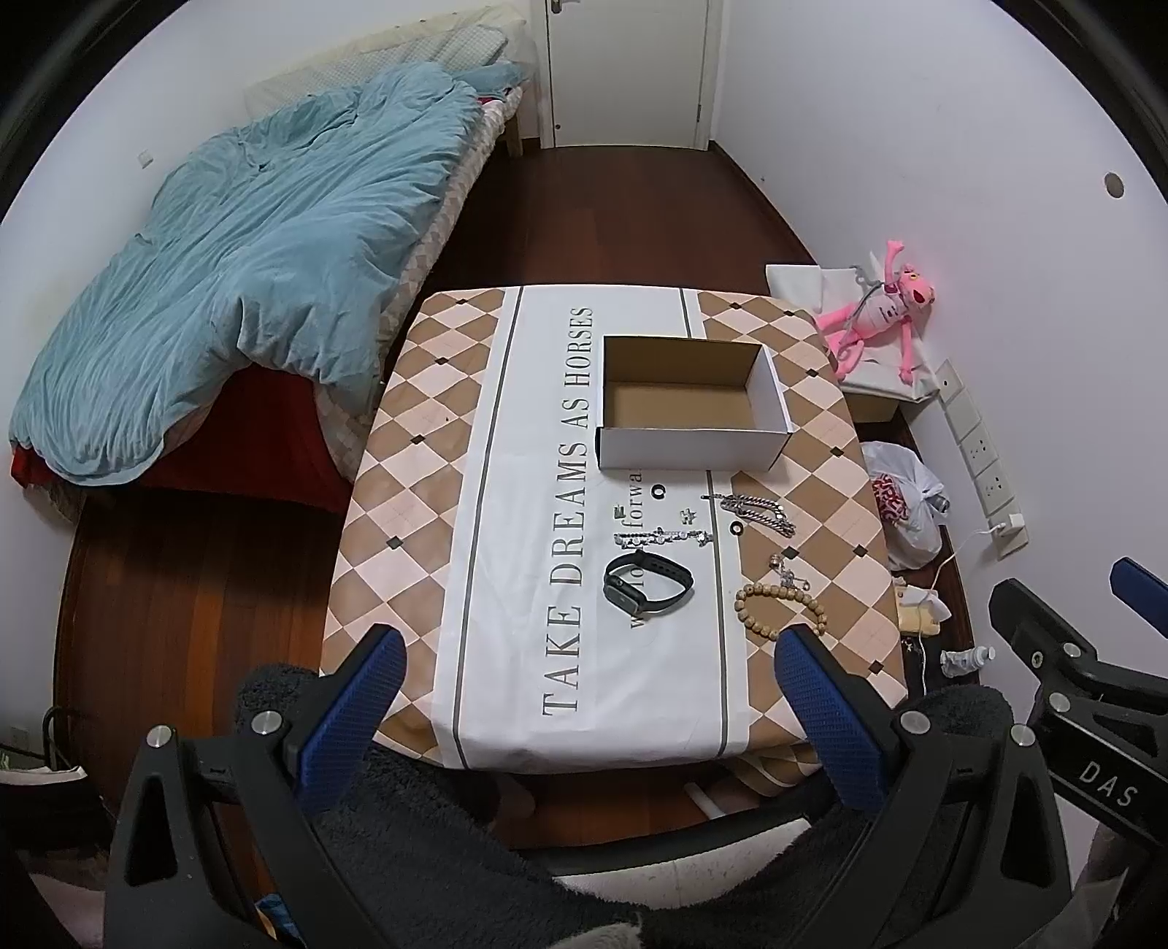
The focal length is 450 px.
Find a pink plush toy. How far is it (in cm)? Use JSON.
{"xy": [906, 294], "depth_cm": 73.3}
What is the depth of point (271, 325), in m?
0.410
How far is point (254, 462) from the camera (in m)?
0.615
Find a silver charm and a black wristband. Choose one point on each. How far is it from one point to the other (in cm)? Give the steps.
Silver charm: pixel (626, 542), depth ≈ 40.7 cm
Black wristband: pixel (622, 594), depth ≈ 36.2 cm
Offset in the image plane ≈ 4.0 cm
Depth offset = 40.7 − 36.2 = 4.5 cm
Total distance = √(offset in the image plane² + depth offset²) = √(4.0² + 4.5²) = 6.0 cm
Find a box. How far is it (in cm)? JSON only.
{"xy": [683, 403], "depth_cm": 48.0}
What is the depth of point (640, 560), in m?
0.388
